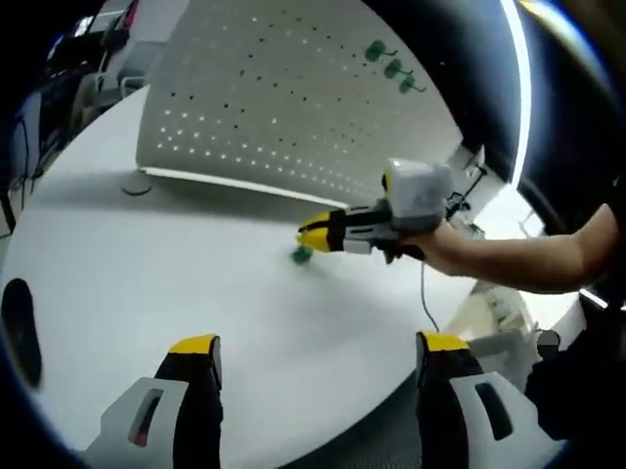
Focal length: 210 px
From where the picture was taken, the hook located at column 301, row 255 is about 11.3 inches away.
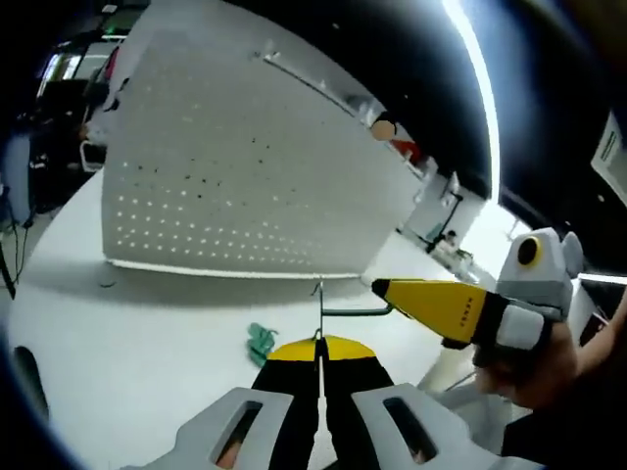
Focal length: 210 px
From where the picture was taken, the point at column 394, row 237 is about 66.4 inches away.
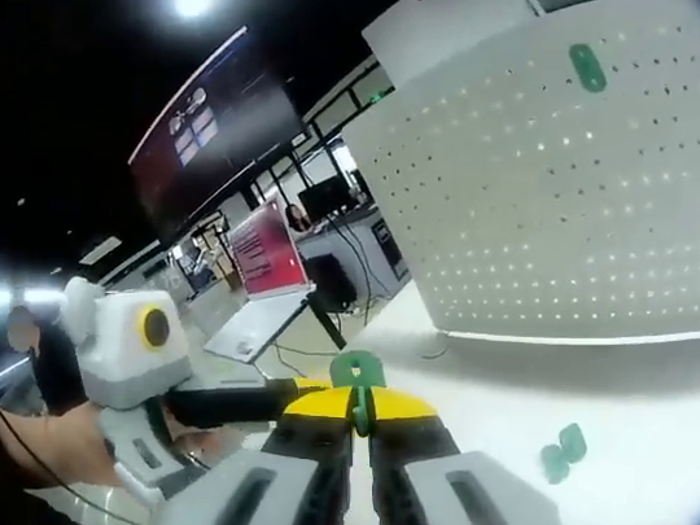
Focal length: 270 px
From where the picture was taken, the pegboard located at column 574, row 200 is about 7.7 inches away.
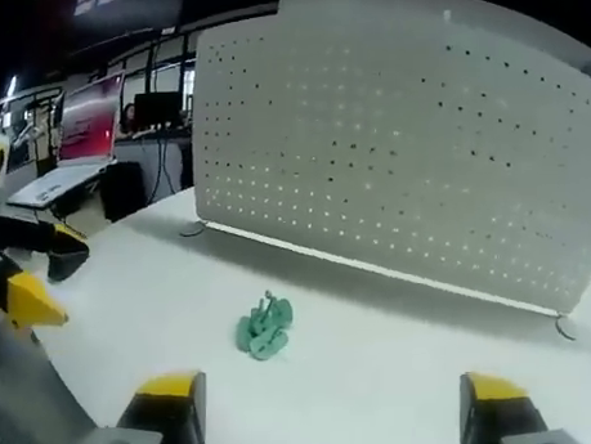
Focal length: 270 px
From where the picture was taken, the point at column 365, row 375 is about 9.0 inches away.
